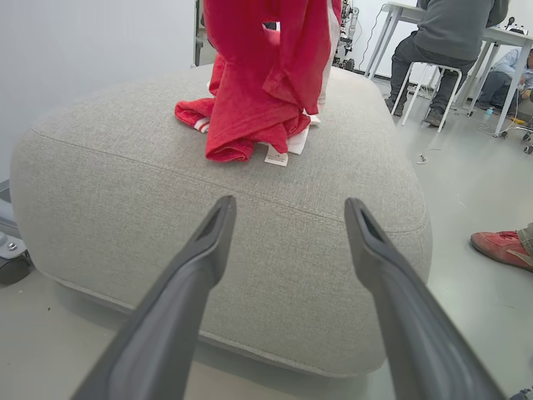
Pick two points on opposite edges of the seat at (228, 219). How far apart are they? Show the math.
Physical size ≈ 52.3 cm
Edges: (14, 211), (431, 227)
Size in the image = √((431 − 14)² + (227 − 211)²) = 417 px
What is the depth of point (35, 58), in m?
0.578
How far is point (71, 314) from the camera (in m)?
0.455
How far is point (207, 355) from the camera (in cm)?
44.8
